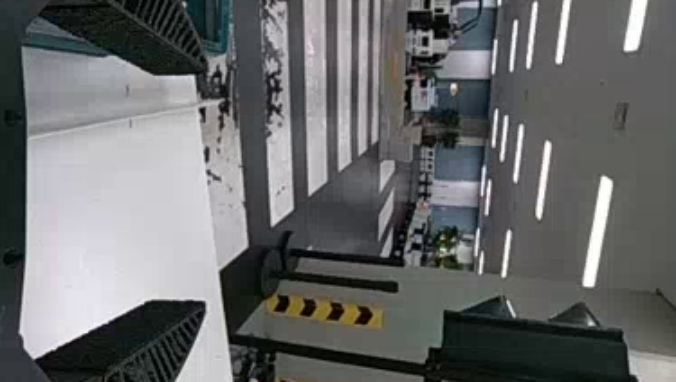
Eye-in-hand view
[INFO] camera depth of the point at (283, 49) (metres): 2.71
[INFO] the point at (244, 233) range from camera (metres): 2.36
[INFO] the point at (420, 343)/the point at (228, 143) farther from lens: point at (420, 343)
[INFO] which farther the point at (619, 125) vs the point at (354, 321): point at (619, 125)
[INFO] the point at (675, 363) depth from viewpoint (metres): 2.05
